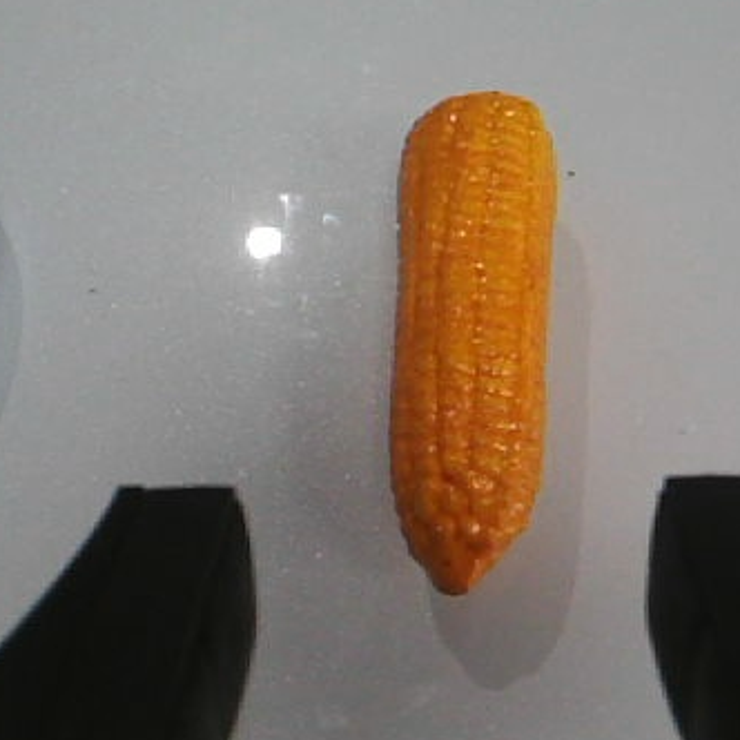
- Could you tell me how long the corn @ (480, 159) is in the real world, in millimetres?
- 132 millimetres.
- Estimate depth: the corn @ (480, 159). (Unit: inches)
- 11.5 inches.
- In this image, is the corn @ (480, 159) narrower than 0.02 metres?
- No.
